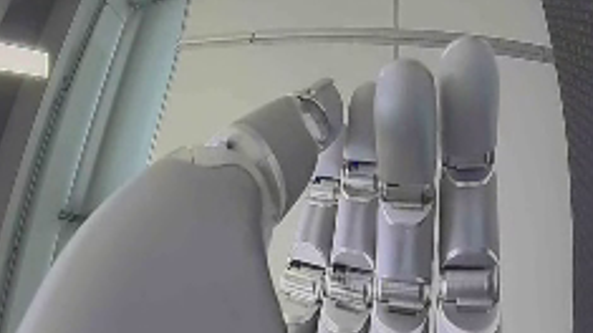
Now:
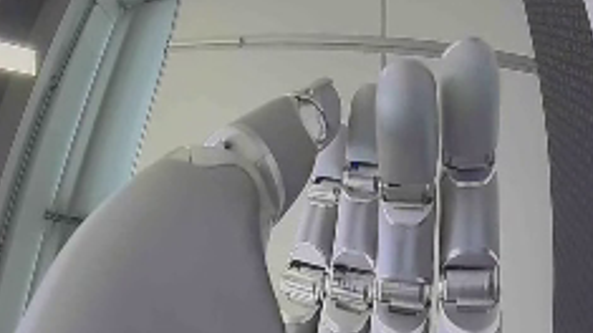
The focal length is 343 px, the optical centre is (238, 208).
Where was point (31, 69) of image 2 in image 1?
[43, 71]
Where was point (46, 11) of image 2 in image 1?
[56, 13]
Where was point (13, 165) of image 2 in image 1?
[27, 167]
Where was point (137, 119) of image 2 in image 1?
[150, 118]
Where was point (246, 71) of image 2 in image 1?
[258, 67]
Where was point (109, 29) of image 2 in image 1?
[119, 28]
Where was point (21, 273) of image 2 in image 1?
[37, 274]
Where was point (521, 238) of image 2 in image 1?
[536, 230]
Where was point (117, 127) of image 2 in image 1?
[130, 126]
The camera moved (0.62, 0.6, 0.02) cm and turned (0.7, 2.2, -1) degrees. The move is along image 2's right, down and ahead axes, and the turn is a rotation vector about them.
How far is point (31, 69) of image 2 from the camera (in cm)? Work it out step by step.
Same point in image 1: (43, 71)
Lens distortion: too large to triangulate
Depth by eye ~ 131.9 cm
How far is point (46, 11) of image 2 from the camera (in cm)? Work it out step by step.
Same point in image 1: (56, 13)
Lens distortion: too large to triangulate
Depth by eye ~ 168.4 cm
